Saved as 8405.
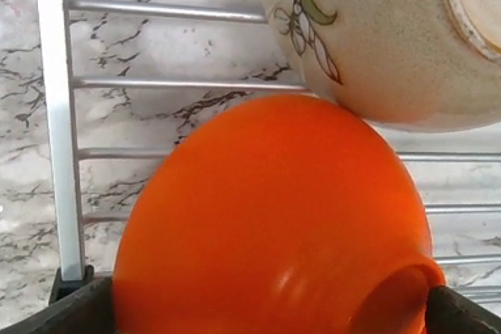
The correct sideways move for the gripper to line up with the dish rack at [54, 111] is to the left.
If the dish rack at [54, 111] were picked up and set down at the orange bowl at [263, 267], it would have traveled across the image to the right.
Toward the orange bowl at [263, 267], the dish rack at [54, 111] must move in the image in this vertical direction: down.
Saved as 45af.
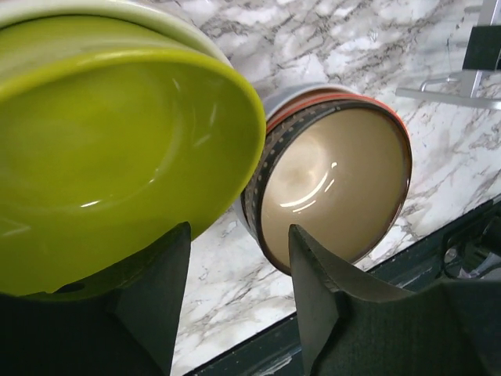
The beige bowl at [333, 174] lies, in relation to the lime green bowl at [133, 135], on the right side of it in the image.
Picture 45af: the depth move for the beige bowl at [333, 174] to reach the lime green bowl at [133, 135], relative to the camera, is closer
